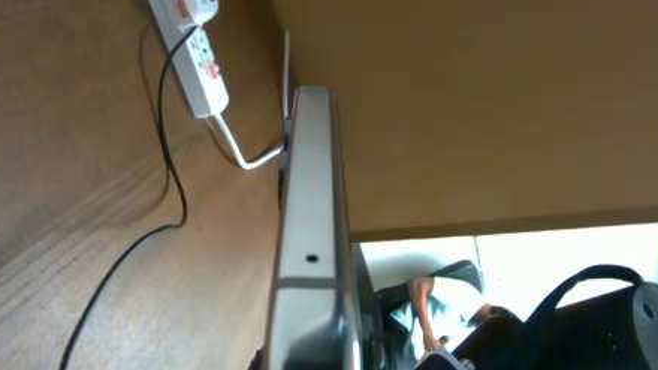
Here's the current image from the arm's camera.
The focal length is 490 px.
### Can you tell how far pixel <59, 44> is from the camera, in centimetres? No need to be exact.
39 cm

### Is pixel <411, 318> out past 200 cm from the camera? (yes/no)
yes

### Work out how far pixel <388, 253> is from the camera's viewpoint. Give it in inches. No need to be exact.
112 in

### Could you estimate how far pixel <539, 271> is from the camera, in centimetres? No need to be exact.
264 cm

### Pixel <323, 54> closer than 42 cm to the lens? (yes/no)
no

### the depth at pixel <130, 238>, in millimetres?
431 mm

